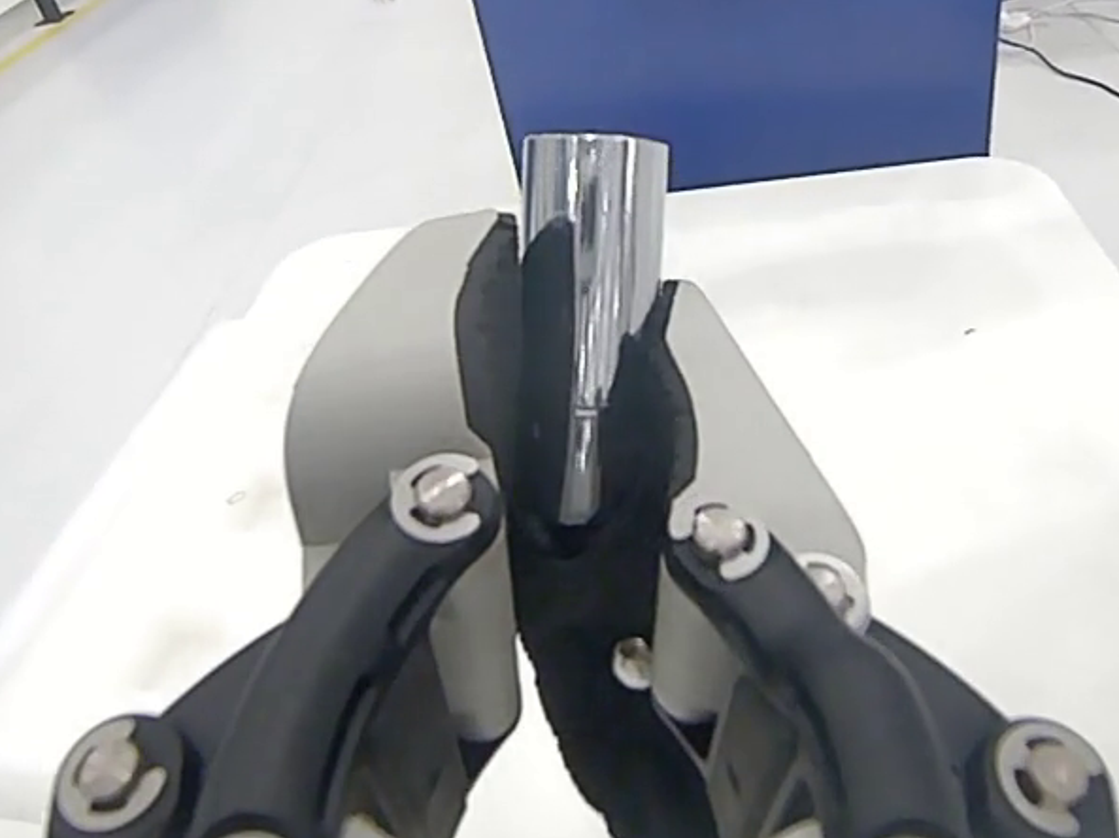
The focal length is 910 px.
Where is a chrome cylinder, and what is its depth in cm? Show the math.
Pixel: (591, 189)
Opposite edges: (579, 524), (596, 135)
Size in pixels = √((596 − 579)² + (524 − 135)²) = 389 px
True size ≈ 4.9 cm
Distance = focal length × true size ÷ size in pixels = 910 × 4.9 ÷ 389 = 11.5 cm
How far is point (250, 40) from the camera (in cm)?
325.7
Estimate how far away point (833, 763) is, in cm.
6.9
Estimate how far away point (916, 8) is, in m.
0.676
